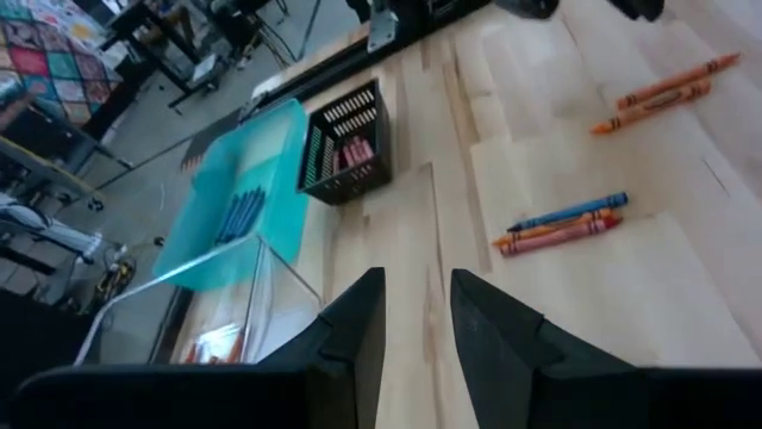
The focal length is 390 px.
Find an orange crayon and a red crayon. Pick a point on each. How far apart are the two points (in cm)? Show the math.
Orange crayon: at (697, 88), depth ≈ 30.8 cm
Red crayon: at (578, 231), depth ≈ 29.2 cm
Offset in the image plane ≈ 15.6 cm
Depth offset = 30.8 - 29.2 = 1.6 cm
Straight-line distance = sqrt(offset in the image plane^2 + depth offset^2) = sqrt(15.6^2 + 1.6^2) = 15.7 cm
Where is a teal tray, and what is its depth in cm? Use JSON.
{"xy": [253, 159], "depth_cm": 64.3}
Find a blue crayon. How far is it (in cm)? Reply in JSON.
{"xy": [612, 201], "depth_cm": 29.0}
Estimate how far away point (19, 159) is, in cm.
317.0
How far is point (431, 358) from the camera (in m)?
0.300
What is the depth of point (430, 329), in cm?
31.5
